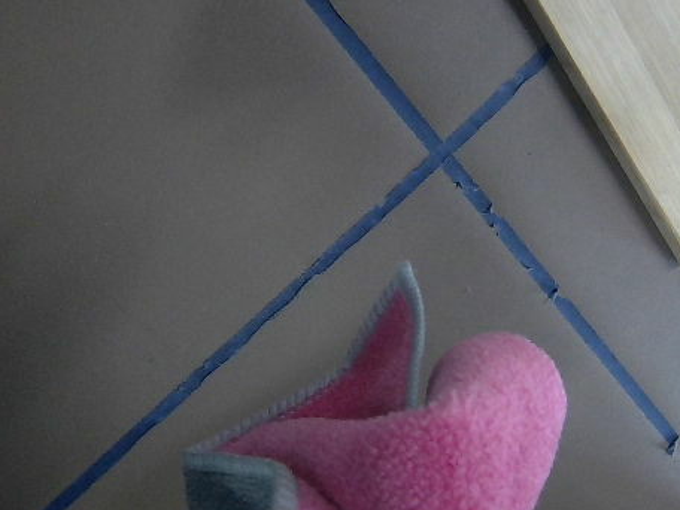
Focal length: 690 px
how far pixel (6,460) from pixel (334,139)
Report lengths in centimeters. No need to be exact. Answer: 26 cm
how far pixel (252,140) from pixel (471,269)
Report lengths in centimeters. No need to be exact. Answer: 16 cm
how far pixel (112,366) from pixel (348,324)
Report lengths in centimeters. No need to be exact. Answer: 14 cm
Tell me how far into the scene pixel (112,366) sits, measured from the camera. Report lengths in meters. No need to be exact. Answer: 0.40 m
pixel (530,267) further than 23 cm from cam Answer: Yes
